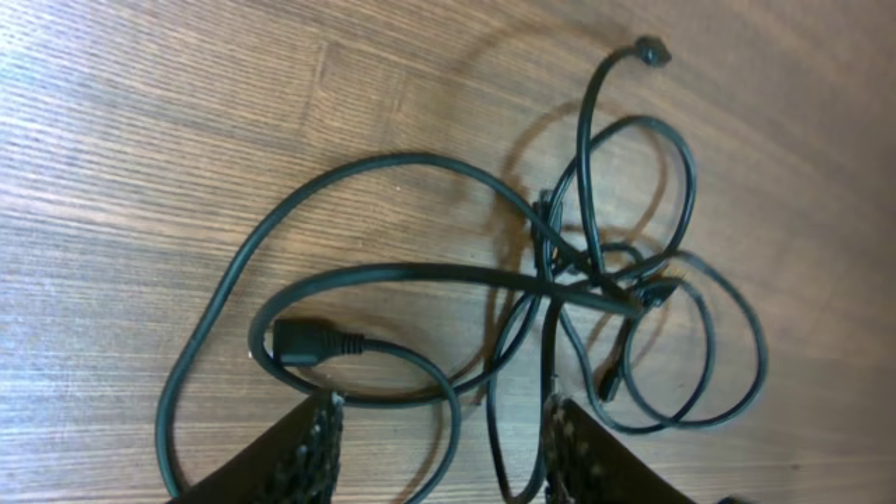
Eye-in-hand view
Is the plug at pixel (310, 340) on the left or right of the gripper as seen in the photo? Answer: Left
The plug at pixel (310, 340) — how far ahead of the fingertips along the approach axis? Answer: 9.8 centimeters
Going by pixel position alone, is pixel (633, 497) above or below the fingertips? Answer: Below
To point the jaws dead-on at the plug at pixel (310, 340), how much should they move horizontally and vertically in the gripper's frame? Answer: Left: 6.3 centimeters, down: 5.5 centimeters
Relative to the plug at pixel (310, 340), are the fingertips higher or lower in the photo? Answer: Lower
